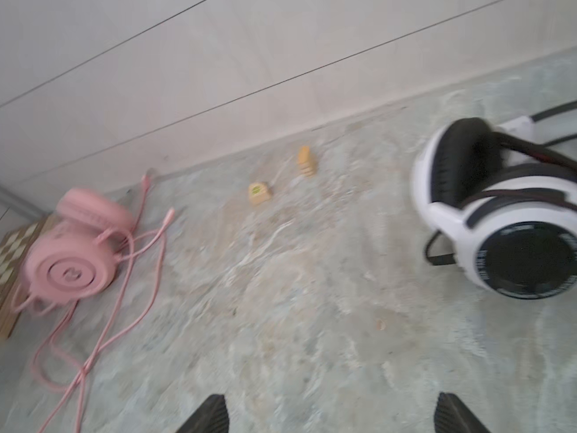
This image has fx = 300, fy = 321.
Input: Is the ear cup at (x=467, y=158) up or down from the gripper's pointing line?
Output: up
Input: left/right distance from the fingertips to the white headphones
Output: right: 14.0 cm
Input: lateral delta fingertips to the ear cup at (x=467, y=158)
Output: right: 11.5 cm
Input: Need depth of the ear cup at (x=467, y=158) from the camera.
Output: approx. 24.2 cm
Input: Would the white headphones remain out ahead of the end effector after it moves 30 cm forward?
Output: nope
